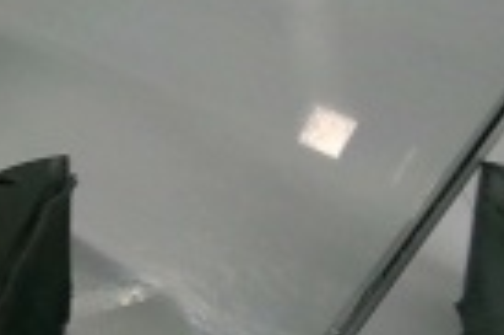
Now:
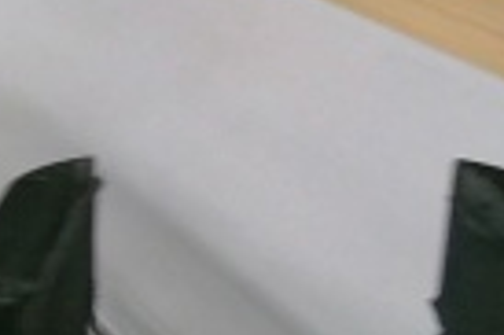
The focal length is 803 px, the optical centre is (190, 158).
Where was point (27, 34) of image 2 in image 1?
out of view
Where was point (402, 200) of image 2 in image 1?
out of view
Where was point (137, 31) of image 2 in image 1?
out of view
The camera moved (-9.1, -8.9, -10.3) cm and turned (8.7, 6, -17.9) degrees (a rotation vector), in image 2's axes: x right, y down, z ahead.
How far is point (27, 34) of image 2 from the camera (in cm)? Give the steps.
Match in image 1: out of view, so can't triangulate
Depth by eye ≈ 48.1 cm
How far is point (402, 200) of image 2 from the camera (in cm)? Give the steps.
Match in image 1: out of view, so can't triangulate
Depth by eye ≈ 34.0 cm
